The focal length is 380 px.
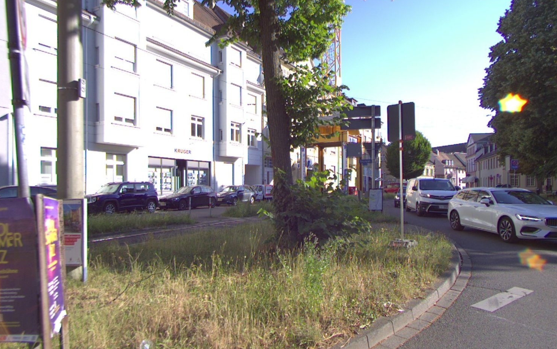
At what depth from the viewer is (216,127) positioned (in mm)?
31382

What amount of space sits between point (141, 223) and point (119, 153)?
490 inches

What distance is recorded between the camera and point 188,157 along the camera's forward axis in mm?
28402

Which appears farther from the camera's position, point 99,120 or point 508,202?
point 99,120

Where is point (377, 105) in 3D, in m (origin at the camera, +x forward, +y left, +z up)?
(16.54, -4.28, 2.85)

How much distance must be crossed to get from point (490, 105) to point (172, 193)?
2237cm

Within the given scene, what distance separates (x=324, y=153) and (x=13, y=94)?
41941 millimetres

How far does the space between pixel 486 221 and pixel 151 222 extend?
1051 cm

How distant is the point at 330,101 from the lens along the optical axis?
275 inches

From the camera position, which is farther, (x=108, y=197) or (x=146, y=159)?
(x=146, y=159)

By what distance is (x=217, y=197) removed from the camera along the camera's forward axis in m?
26.1

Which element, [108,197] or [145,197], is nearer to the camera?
[108,197]

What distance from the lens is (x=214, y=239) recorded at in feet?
28.5

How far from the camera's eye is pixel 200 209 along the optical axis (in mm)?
20646

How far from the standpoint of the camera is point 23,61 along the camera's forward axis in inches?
92.0

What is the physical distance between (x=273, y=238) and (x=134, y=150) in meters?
19.8

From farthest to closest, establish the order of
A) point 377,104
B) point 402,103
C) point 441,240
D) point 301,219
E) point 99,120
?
point 99,120 > point 377,104 > point 441,240 > point 402,103 > point 301,219

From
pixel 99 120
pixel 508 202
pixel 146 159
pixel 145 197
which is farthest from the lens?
pixel 146 159

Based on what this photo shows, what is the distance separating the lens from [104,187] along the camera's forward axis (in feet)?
59.6

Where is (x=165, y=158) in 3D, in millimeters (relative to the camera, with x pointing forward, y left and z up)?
(26514, 8091, 1065)

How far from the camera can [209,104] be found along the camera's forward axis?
3068 centimetres

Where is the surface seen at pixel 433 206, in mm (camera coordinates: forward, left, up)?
(17993, -7269, -1443)

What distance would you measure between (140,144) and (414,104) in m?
19.3
